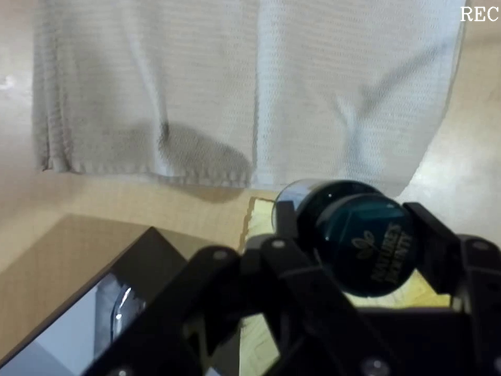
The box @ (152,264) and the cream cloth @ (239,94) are 0.166 metres apart.
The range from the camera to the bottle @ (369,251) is 0.142 metres.
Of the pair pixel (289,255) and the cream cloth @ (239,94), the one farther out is the cream cloth @ (239,94).
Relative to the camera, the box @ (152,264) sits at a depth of 0.345 metres.
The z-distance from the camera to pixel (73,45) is 0.324 metres.
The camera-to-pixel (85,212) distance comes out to 0.352 metres.
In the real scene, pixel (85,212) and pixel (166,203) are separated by 0.070 metres, point to point.
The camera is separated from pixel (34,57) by 0.328 metres.
